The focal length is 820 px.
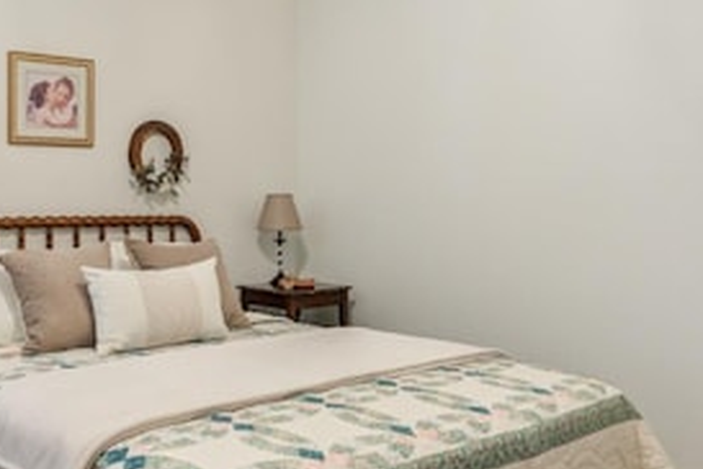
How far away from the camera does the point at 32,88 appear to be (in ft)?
11.7

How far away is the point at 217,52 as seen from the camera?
4.34m

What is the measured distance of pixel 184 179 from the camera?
4.23 m

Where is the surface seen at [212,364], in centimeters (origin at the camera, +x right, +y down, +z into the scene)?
(-47, 43, 271)

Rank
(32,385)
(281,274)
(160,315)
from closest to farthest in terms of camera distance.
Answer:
(32,385) < (160,315) < (281,274)

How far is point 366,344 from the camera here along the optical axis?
308 centimetres

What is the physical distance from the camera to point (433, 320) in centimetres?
412

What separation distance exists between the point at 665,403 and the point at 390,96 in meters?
1.92

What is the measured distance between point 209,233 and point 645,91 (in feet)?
7.42

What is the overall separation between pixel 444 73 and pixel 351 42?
0.68m

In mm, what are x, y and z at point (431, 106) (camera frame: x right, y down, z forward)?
(383, -638, 4057)

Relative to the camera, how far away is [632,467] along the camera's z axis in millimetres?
2697

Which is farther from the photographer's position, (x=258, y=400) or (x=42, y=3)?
(x=42, y=3)

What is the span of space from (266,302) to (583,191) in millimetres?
1670

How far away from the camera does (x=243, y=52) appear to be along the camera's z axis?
4.46 m

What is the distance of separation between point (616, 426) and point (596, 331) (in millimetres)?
912

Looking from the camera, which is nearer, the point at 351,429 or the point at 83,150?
the point at 351,429

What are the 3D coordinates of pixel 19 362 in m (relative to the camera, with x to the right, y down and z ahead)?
(-1.20, 0.46, 2.88)

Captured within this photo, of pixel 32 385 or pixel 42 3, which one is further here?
pixel 42 3

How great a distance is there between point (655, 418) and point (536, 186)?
1.04 metres

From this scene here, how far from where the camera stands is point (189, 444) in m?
1.99

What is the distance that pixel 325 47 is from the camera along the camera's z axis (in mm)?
4566

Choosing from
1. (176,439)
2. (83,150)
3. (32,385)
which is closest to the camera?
(176,439)
